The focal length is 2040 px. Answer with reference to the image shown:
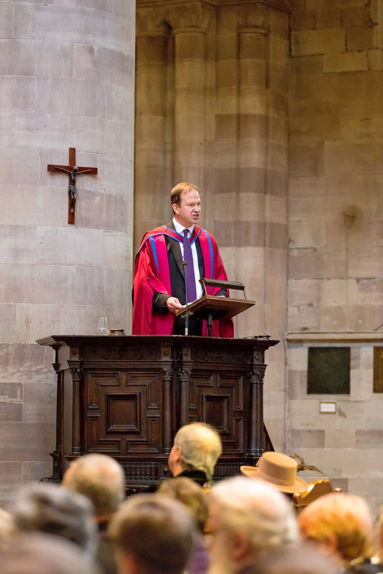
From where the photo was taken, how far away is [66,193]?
57.2 feet

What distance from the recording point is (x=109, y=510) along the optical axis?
6879 millimetres

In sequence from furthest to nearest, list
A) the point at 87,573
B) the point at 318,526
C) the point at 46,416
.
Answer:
the point at 46,416, the point at 318,526, the point at 87,573

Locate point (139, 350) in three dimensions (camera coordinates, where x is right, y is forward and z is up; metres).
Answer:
(-0.37, 14.56, -0.46)

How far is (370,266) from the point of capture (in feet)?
84.8

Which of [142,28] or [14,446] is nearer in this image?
[14,446]

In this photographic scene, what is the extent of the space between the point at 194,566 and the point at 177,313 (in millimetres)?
8367

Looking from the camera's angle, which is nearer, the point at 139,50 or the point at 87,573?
the point at 87,573

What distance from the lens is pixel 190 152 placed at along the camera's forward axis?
25984mm

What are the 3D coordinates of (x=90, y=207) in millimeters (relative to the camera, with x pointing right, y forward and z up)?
(-870, 17531, 679)

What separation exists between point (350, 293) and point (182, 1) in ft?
14.1

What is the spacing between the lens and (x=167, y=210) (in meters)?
26.4

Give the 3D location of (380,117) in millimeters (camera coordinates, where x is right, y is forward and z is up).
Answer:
(2411, 26094, 2171)

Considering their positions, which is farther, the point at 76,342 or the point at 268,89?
the point at 268,89

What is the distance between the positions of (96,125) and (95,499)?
10.9 m

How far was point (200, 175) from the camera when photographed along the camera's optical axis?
2600cm

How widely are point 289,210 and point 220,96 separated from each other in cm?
173

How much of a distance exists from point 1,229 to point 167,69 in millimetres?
9676

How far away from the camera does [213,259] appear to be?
54.8 ft

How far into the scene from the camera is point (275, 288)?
85.1ft

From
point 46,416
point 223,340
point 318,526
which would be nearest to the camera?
point 318,526

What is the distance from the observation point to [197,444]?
9.43 metres

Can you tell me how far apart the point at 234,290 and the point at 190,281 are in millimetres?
9611
